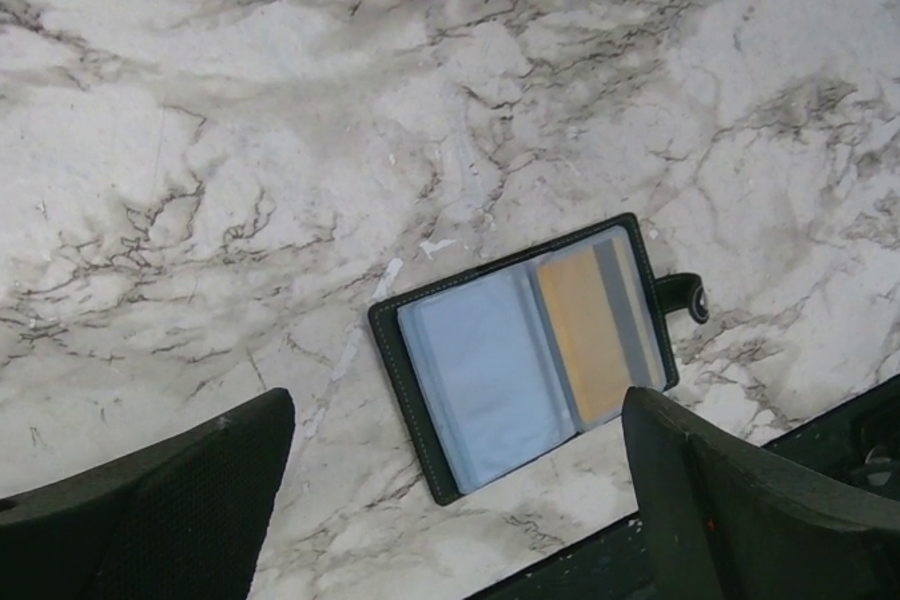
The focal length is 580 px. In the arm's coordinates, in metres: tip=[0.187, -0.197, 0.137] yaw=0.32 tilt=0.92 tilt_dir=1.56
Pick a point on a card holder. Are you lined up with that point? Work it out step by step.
Card holder: pixel (517, 344)
Spot straight below the gripper: (358, 361)
Error right in the picture: about 0.075 m
Error up in the picture: about 0.007 m
Picture right, in the arm's axes = (cos(yaw), sin(yaw)) = (cos(0.32), sin(0.32)) = (0.949, 0.315)
Picture up, in the arm's axes = (-sin(yaw), cos(yaw)) = (-0.315, 0.949)
Move = error right * picture right + error up * picture up = 0.075 * (0.949, 0.315) + 0.007 * (-0.315, 0.949) = (0.069, 0.030) m
Goal = tip + move = (0.187, -0.197) + (0.069, 0.030) = (0.256, -0.167) m
Length of the move = sqrt(0.069^2 + 0.030^2) = 0.075 m
Lined up (within 0.02 m)? 0.075 >= 0.02, so no
